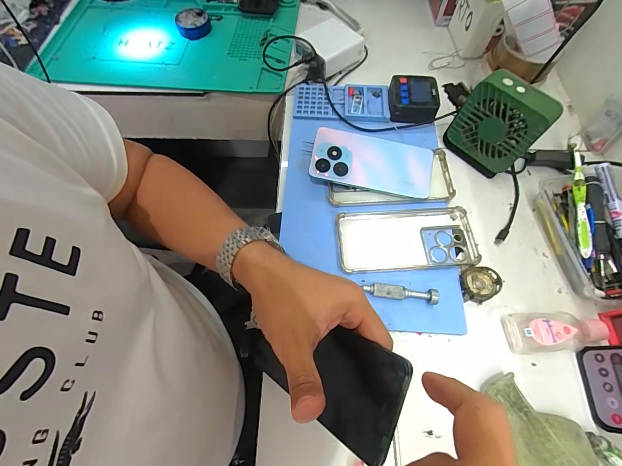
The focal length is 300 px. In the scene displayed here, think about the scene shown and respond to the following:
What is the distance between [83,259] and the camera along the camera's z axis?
21.3 cm

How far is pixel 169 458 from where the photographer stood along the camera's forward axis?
0.259m

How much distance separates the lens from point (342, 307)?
0.779ft

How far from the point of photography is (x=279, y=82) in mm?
504

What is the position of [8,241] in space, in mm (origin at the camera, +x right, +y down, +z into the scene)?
(-172, 5, 170)

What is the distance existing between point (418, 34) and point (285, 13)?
26.8cm

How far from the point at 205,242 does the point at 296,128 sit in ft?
0.838

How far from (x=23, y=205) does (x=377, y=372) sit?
0.978 ft

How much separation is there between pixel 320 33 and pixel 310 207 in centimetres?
31.6

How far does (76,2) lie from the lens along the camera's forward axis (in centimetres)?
62.2

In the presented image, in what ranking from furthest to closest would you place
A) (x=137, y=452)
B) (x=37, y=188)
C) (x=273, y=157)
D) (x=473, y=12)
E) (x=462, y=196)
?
(x=273, y=157) > (x=473, y=12) > (x=462, y=196) > (x=137, y=452) > (x=37, y=188)

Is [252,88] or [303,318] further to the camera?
[252,88]

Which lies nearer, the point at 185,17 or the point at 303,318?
the point at 303,318

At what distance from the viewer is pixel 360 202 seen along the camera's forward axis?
1.293ft

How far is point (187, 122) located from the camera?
56.7 centimetres

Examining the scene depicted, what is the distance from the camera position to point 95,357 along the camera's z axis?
0.207 meters

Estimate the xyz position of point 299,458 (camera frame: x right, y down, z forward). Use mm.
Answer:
(-11, 218, 289)

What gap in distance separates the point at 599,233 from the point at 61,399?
54.1 centimetres

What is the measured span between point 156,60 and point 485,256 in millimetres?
629

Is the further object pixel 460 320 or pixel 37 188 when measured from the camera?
pixel 460 320

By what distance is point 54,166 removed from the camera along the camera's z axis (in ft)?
0.698

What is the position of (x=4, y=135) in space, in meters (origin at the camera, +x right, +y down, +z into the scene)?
(-0.189, -0.060, 0.184)

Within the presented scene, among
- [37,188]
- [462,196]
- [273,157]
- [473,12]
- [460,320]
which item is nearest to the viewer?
[37,188]
